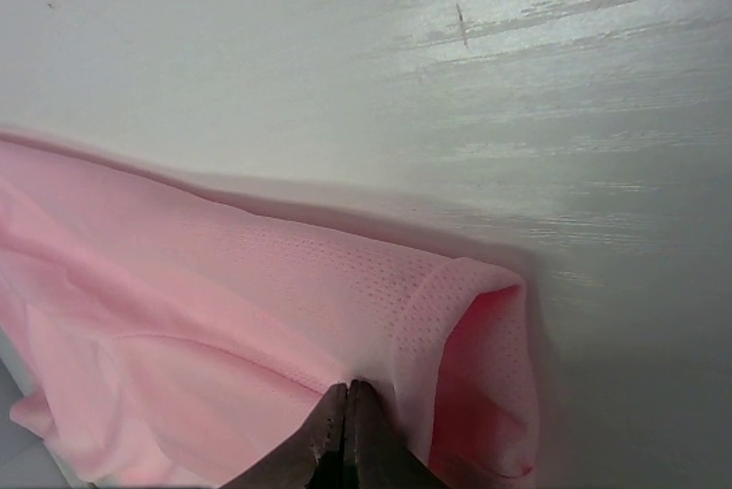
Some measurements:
* **end effector to the pink cloth @ (180,323) axial:** 4.8 cm
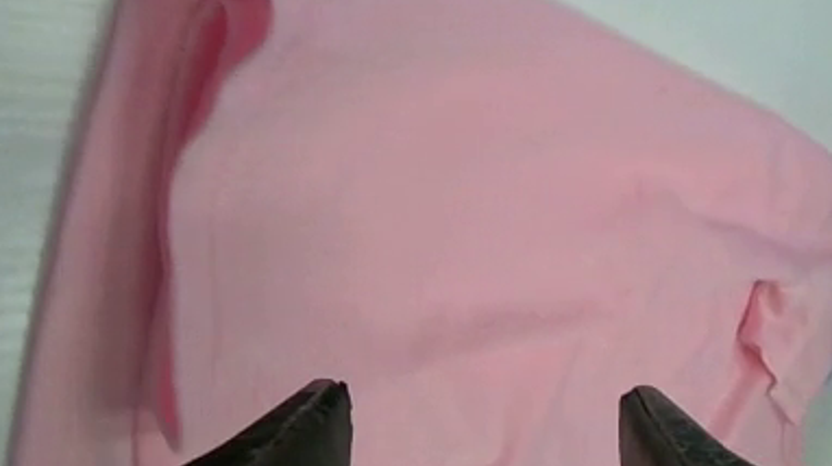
* **end effector to the pink cloth @ (371,168) axial:** 10.2 cm
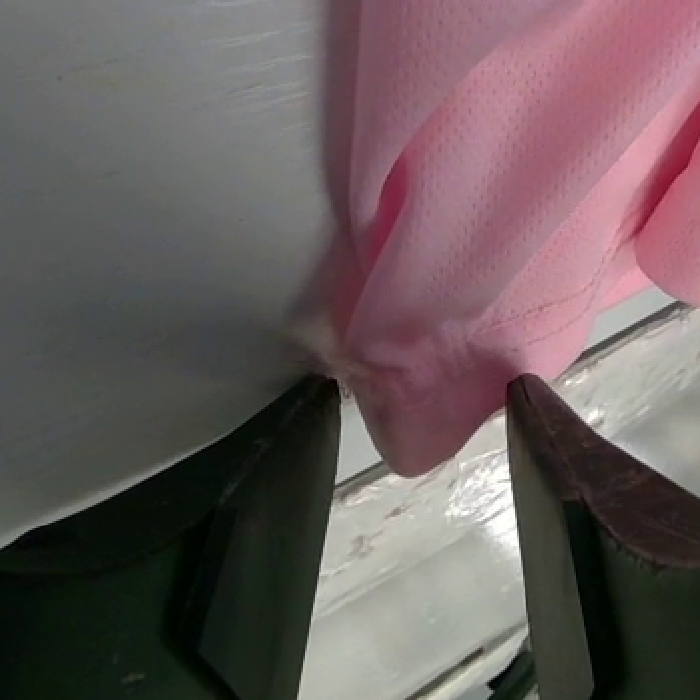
* **end effector to the pink cloth @ (663,32) axial:** 1.7 cm
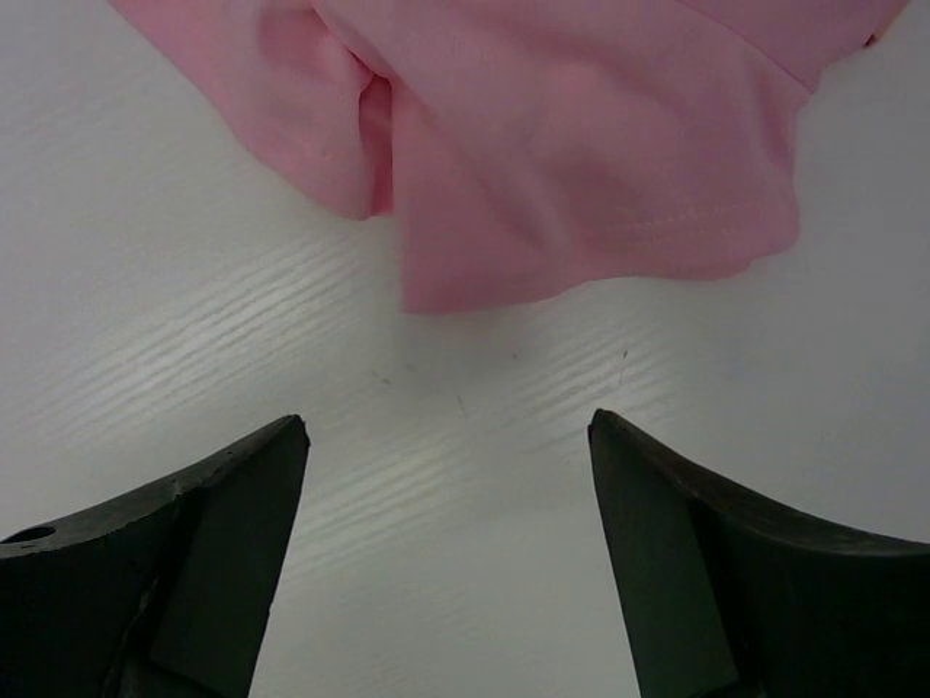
* **end effector to the light pink tee @ (550,146) axial:** 10.1 cm
